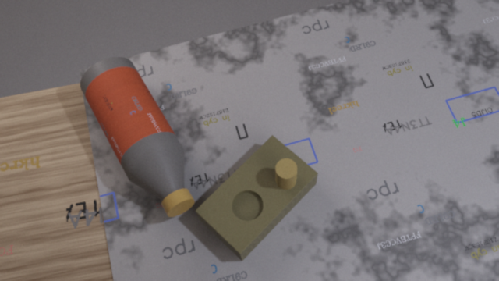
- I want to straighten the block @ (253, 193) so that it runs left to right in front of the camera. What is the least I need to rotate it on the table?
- 46°
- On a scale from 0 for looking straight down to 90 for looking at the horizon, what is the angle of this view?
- 25°
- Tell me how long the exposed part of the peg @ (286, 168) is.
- 31 mm
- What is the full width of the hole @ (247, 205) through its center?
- 31 mm
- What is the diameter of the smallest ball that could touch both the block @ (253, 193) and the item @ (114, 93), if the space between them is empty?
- 8 mm
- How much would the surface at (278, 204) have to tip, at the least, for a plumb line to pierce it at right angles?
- 0°
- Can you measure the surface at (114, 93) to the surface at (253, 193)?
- 175 mm
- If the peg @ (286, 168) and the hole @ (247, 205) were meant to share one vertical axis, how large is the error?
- 46 mm
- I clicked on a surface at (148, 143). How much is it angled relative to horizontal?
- 6°
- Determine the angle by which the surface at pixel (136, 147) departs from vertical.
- 74°
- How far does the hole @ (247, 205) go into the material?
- 6 mm
